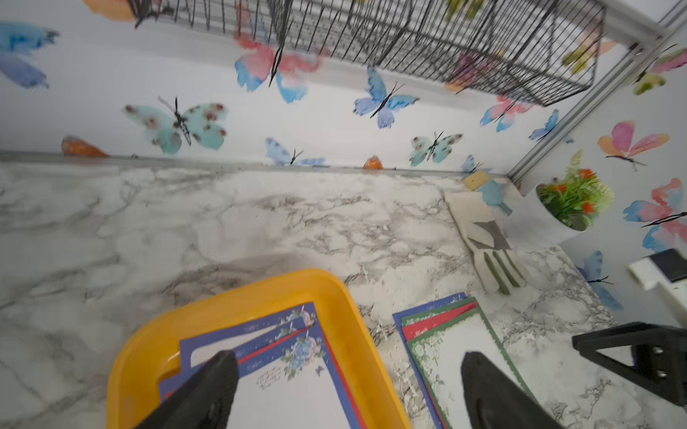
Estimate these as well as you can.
In terms of distance from the camera, by what margin does pixel column 610, row 116 exceed pixel column 131, row 378? Answer in a sentence.
Answer: Pixel column 610, row 116 is farther by 385 mm.
How far from the camera would you say pixel column 536, row 132 is? Answer in a sentence.
Answer: It's 721 mm away.
What distance is pixel column 242, row 226 from the camera at? Tell me briefly.
Answer: 429 mm from the camera.
Can you tell how far pixel column 522, row 301 is from the camera? Tell me briefly.
Answer: 526 mm from the camera.
Pixel column 77, row 99 vs pixel column 504, row 266: is the first one farther from the camera? (Y/N)
Answer: N
Pixel column 242, row 226 from pixel column 77, row 99, distance? Tell me briefly.
Answer: Just about 278 mm.
